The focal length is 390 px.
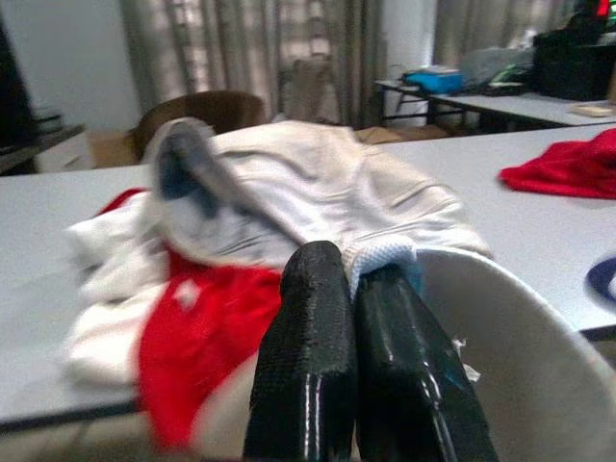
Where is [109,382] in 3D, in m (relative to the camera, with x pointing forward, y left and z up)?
(0.284, 0.146, -0.109)

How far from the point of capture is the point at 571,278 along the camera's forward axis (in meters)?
0.394

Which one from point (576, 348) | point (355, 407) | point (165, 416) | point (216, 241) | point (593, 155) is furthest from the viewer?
point (593, 155)

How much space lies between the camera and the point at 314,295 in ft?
0.221

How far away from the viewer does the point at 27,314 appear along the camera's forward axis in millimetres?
380

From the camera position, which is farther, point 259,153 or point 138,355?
point 259,153

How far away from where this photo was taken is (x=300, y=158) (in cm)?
46.3

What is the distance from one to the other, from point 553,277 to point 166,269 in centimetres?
39.0

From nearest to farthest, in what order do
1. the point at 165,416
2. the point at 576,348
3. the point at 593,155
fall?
the point at 576,348, the point at 165,416, the point at 593,155

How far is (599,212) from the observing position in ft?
1.758

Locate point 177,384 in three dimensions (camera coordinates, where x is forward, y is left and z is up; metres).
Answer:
(0.276, 0.094, -0.107)

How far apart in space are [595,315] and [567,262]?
0.313ft

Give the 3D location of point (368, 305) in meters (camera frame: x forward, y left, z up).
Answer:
(0.070, -0.010, -0.013)

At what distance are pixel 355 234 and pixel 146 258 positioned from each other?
0.217 meters

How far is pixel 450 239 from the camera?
0.375 metres

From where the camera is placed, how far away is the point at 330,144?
1.621ft

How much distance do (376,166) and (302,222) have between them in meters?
0.138

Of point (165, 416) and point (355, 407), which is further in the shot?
point (165, 416)

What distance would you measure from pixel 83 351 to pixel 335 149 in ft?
1.106

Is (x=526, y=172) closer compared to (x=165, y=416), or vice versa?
(x=165, y=416)

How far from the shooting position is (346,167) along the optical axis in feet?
1.511

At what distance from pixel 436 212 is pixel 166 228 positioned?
0.273 meters

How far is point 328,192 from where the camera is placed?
44.5 cm
